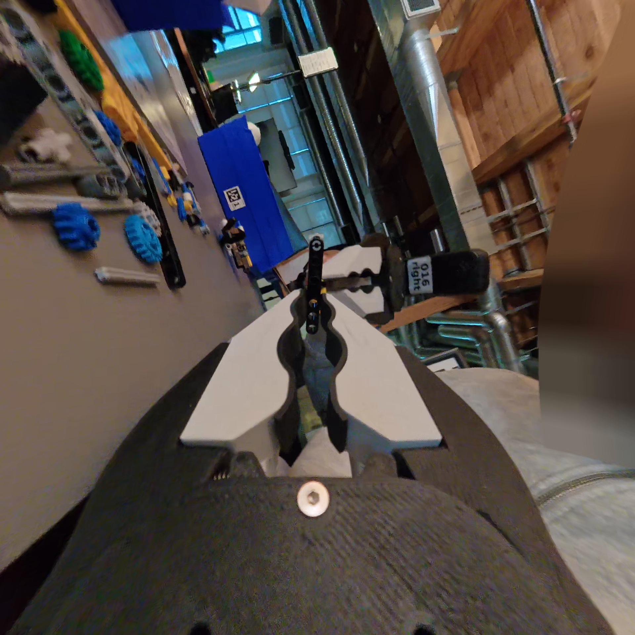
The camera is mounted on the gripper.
I'm trying to figure out if the surface at column 371, row 79 or the surface at column 110, row 368 is closer to the camera. Which?
the surface at column 110, row 368
I'm trying to figure out if the surface at column 316, row 262 or the surface at column 362, row 147 is closer to the camera. Which?
the surface at column 316, row 262
I'm trying to figure out if the surface at column 143, row 447 or the surface at column 540, row 95 is closer to the camera. Which?
the surface at column 143, row 447
What is the depth value of the surface at column 76, row 310?
0.076 m
